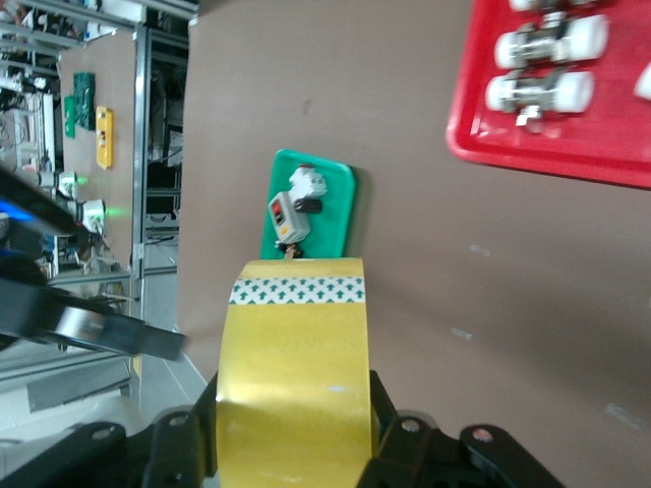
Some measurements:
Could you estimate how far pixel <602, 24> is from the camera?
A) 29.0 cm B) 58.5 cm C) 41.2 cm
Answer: C
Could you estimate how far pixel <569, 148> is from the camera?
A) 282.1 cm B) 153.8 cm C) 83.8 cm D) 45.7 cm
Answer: D
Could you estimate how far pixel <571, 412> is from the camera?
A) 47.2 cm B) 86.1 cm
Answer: A
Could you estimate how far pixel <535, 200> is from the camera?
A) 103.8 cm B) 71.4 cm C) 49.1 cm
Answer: C
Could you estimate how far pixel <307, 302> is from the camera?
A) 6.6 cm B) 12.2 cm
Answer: B
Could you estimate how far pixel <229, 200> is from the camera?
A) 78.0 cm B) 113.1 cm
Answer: B
